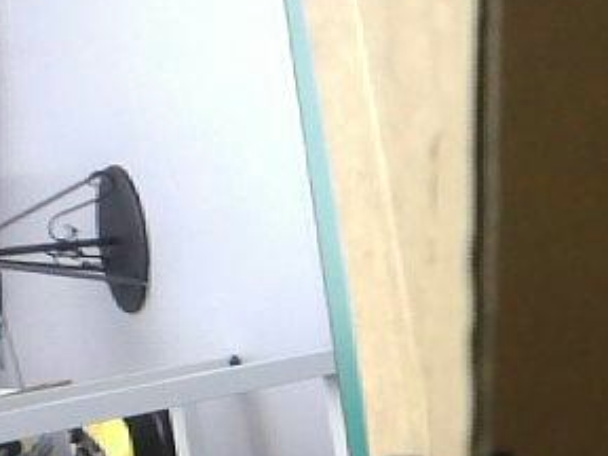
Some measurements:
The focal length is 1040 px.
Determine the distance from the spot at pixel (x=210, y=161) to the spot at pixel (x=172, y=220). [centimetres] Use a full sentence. The actual distance between the spot at pixel (x=210, y=161) and the spot at pixel (x=172, y=220) is close to 35.9 centimetres.
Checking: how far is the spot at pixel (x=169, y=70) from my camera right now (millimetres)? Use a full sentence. In camera coordinates, the spot at pixel (x=169, y=70) has a depth of 3326 millimetres.
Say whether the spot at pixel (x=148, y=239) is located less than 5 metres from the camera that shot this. Yes.
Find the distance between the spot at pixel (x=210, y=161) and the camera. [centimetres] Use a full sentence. The spot at pixel (x=210, y=161) sits 312.9 centimetres from the camera.
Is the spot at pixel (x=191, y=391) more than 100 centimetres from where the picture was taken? Yes.
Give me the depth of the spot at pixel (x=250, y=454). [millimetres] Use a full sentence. Along the camera's viewing axis, the spot at pixel (x=250, y=454) is 2978 millimetres out.
